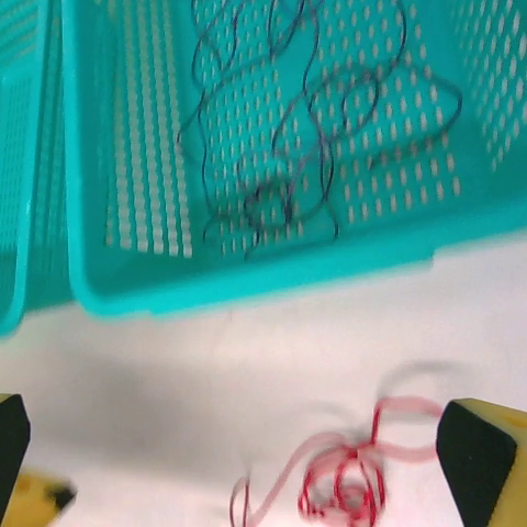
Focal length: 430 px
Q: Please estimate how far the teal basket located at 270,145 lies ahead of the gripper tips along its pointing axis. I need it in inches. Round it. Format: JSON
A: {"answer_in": 10}
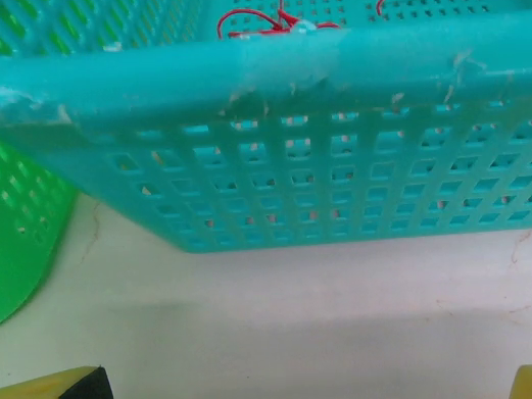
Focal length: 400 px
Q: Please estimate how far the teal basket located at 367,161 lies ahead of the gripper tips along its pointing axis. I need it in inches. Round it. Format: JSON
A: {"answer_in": 1}
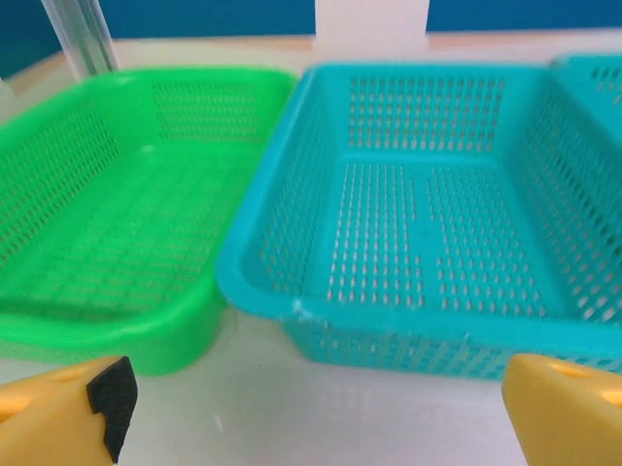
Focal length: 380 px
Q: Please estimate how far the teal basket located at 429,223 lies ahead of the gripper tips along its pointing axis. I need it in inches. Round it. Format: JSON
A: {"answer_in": 10}
